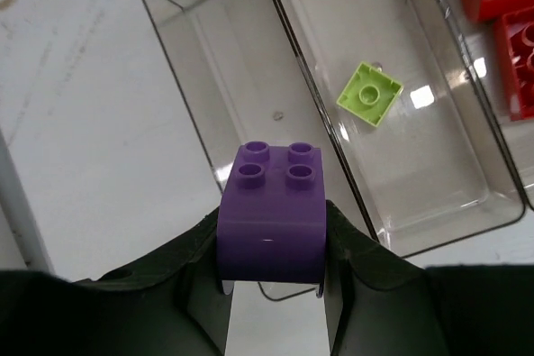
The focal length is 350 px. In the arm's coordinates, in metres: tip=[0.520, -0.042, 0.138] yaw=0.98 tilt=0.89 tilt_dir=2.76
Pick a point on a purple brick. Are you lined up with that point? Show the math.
Purple brick: pixel (269, 217)
Where the gripper would land if lowered straight down: (322, 185)
Error right in the image ~ 0.011 m (measured parallel to the ground, though from here the point appears left of the landing spot)
Error up in the image ~ 0.004 m
Image right, in the arm's axes = (cos(yaw), sin(yaw)) = (cos(0.98), sin(0.98)) = (0.557, 0.830)
Image up, in the arm's axes = (-sin(yaw), cos(yaw)) = (-0.830, 0.557)
Move = error right * image right + error up * image up = 0.011 * (0.557, 0.830) + 0.004 * (-0.830, 0.557) = (0.003, 0.011) m
Goal = tip + move = (0.520, -0.042) + (0.003, 0.011) = (0.523, -0.031) m
Distance to move = sqrt(0.003**2 + 0.011**2) = 0.011 m
Lined up (within 0.02 m)? 0.011 < 0.02, so yes
